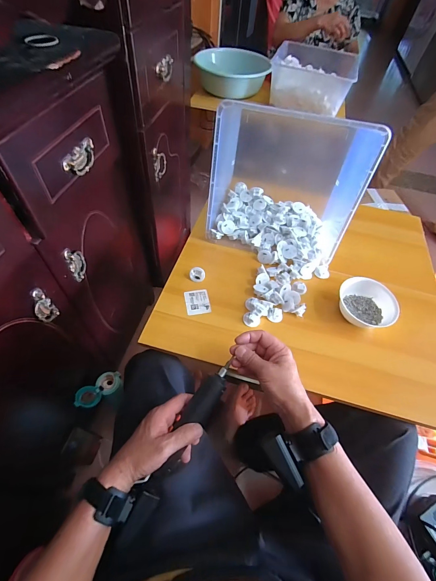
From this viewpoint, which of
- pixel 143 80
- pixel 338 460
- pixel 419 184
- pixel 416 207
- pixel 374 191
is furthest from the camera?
pixel 419 184

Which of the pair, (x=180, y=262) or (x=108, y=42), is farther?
(x=180, y=262)

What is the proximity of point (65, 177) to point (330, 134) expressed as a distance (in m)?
0.543

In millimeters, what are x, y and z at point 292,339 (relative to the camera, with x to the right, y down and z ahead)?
(152, 99, 575)

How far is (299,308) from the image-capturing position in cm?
57.3

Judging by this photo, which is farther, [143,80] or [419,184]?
[419,184]

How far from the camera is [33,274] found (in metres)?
0.478

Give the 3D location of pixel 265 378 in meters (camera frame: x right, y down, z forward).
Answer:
(0.069, 0.128, 0.410)

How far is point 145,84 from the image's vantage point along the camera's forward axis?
589 mm

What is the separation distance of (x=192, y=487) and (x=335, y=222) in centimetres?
58.5

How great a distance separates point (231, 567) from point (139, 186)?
0.752m

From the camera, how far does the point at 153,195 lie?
771mm

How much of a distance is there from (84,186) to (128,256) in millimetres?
304

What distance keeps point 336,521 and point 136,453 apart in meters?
0.260

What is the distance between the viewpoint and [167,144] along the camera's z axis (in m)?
0.788

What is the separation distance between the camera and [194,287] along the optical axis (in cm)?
61.1

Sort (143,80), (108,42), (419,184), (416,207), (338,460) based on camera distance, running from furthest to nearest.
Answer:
1. (419,184)
2. (416,207)
3. (143,80)
4. (108,42)
5. (338,460)

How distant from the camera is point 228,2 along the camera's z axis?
5.617 ft

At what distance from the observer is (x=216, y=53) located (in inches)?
40.76

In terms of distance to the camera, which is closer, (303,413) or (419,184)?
(303,413)

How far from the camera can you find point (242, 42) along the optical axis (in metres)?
1.883

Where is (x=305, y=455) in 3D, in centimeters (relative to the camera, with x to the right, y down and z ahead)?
(11.7, 22.0, 37.9)

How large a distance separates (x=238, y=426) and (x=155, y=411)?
0.371 meters
